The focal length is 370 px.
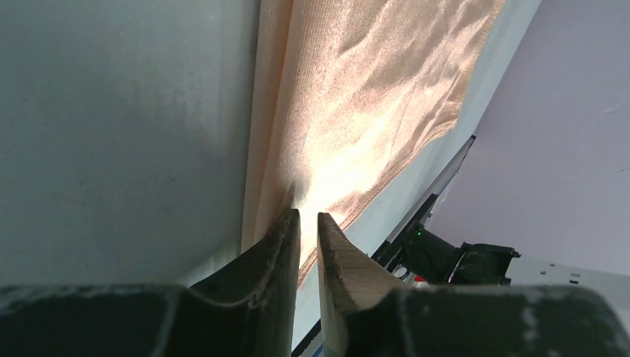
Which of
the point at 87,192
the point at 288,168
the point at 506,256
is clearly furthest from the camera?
the point at 506,256

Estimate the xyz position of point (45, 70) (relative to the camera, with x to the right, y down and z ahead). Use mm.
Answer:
(-39, -16, 51)

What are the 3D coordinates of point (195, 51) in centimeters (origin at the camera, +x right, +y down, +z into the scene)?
(-2.4, -2.5, 7.2)

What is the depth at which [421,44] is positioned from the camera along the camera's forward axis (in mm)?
183

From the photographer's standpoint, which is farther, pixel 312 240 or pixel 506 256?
pixel 506 256

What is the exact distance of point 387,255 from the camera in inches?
17.84

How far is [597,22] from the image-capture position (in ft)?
1.798

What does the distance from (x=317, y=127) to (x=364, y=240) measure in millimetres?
210

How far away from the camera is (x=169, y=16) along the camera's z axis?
0.063m

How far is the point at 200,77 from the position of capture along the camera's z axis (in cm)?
7.6

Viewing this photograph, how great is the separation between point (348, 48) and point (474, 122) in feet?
1.773

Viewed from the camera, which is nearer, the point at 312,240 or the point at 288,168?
the point at 288,168

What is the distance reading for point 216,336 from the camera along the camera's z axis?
0.045m

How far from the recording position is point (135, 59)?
0.203ft

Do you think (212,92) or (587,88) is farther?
(587,88)

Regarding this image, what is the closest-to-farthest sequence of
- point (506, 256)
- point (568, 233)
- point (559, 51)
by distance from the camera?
point (506, 256)
point (559, 51)
point (568, 233)

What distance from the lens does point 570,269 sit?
0.413m

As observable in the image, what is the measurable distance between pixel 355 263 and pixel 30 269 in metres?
0.067

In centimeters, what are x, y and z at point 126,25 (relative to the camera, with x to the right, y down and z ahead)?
(-3.0, -2.5, 5.7)

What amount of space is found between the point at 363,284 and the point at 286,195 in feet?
0.216

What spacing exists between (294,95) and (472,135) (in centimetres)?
67.7

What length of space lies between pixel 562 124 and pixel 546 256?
0.279 metres

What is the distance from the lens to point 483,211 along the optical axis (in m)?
0.787
